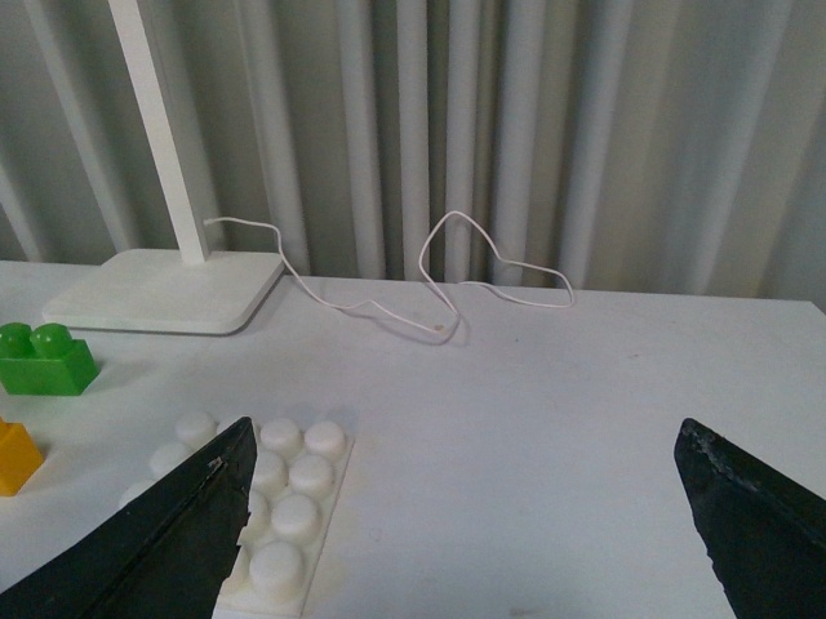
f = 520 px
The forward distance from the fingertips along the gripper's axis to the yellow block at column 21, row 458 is 17.3cm.
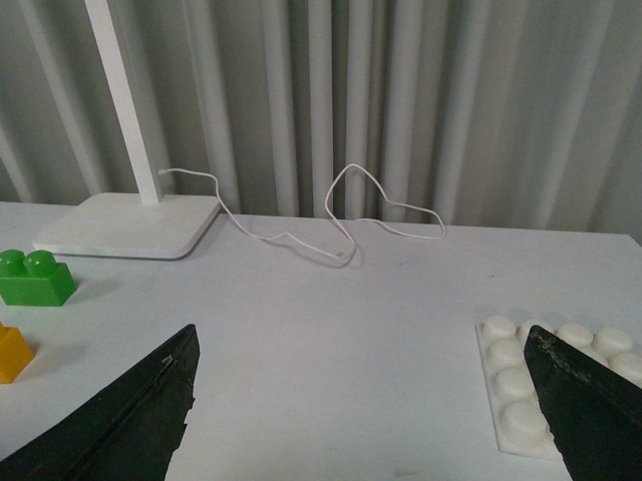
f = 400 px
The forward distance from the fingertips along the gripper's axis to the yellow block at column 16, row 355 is 17.4cm.
